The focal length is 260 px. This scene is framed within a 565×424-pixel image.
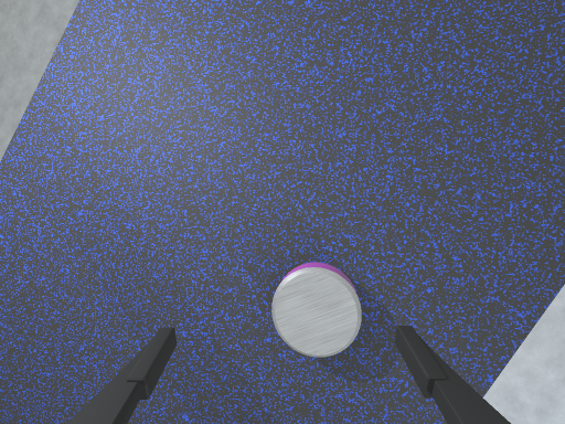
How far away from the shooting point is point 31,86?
1.14 metres

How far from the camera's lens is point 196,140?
0.988 feet

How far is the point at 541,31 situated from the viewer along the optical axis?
9.54 inches

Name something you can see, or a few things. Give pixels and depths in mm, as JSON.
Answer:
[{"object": "can", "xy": [317, 310], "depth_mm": 240}]

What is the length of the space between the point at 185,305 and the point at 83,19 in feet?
1.27

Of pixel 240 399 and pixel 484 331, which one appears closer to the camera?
pixel 484 331

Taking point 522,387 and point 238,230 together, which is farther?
point 522,387

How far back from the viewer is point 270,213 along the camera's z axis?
0.935 ft

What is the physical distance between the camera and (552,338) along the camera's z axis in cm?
78.9

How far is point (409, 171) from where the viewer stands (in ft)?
0.85

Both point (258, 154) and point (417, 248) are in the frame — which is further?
point (258, 154)

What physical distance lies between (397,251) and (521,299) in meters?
0.12

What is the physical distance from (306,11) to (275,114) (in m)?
0.12

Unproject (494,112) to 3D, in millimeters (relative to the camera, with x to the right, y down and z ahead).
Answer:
(205, -96, 248)

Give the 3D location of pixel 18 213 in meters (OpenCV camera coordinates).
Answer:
(-0.354, 0.002, 0.345)

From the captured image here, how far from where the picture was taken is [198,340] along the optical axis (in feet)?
0.98

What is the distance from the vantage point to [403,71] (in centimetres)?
26.3

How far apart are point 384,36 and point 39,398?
0.60 m
